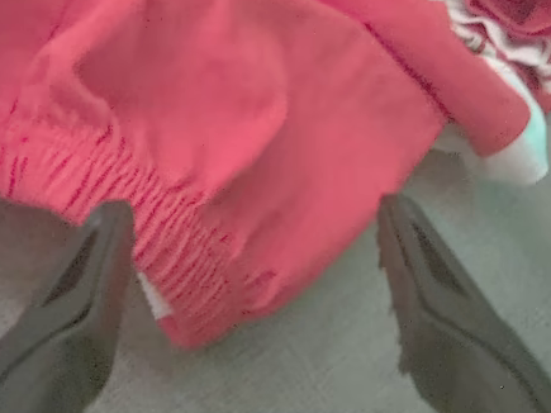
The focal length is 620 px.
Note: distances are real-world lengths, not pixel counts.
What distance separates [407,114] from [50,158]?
0.14 meters

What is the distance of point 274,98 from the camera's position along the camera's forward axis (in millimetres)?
162

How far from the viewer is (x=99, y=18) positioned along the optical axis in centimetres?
13.4

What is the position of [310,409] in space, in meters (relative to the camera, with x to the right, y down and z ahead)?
(0.010, 0.057, 0.178)

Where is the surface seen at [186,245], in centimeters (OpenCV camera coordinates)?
(-2.0, 0.8, 13.7)

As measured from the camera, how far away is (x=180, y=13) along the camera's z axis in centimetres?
15.0

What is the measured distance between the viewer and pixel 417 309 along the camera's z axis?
8.6 cm

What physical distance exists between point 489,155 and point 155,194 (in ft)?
0.52

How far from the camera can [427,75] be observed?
23.5cm

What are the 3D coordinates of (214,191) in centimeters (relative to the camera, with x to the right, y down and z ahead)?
(-1.4, -0.4, 14.2)

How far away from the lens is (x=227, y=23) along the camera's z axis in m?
0.16

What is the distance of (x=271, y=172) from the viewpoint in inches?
6.69

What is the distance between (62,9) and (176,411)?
0.10 m

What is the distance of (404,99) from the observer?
0.746 ft

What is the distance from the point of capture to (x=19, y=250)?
15.9 cm

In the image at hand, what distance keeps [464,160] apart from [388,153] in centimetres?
7.4

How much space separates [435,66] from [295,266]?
0.360 feet
